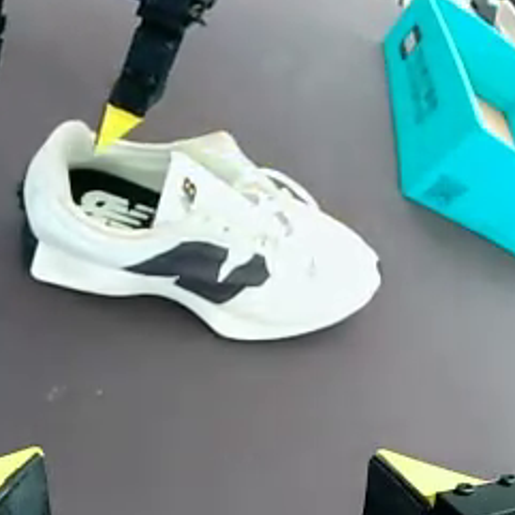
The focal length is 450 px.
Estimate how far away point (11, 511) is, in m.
0.086
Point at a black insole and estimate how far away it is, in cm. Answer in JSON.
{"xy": [125, 206], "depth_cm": 33.0}
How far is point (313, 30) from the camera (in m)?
0.587
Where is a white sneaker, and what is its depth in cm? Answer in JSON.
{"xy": [186, 223], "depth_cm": 27.5}
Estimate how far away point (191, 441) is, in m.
0.319
